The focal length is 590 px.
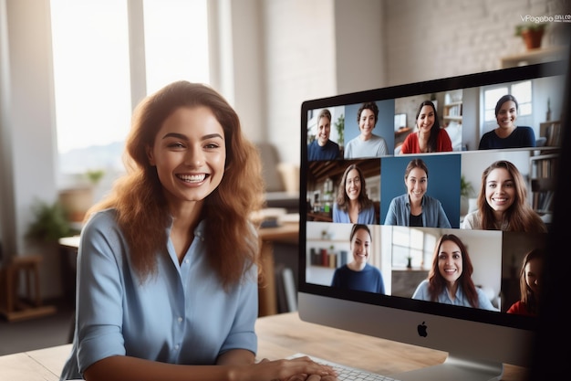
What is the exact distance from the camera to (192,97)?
1203 millimetres

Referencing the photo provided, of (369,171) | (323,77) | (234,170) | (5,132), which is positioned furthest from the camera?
(323,77)

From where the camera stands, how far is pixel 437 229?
3.31 feet

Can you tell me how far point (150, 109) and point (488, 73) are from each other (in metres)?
0.65

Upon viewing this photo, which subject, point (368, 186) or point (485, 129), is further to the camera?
point (368, 186)

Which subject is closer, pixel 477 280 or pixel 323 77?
pixel 477 280

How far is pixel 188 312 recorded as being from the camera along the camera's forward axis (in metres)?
1.19

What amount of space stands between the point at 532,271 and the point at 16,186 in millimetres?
4803

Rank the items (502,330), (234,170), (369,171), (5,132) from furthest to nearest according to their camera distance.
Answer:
(5,132) → (234,170) → (369,171) → (502,330)

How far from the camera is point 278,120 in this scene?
6.60 metres

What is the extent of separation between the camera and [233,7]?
651 cm

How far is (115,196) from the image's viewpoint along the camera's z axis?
1244 mm

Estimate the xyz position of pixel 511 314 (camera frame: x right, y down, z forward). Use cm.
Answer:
(36, 20, 93)

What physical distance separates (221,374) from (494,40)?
16.4ft

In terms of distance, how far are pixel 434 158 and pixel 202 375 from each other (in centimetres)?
55

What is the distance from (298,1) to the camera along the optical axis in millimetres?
6141

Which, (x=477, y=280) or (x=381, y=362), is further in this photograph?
(x=381, y=362)

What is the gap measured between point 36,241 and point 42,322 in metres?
0.90

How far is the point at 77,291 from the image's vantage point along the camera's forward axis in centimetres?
110

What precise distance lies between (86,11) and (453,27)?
11.6 feet

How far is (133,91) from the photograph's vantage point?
5.95 metres

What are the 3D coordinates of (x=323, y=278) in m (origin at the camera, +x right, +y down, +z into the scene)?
(0.08, 0.18, 1.23)

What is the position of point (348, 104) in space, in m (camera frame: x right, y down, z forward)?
(0.13, -0.17, 1.16)
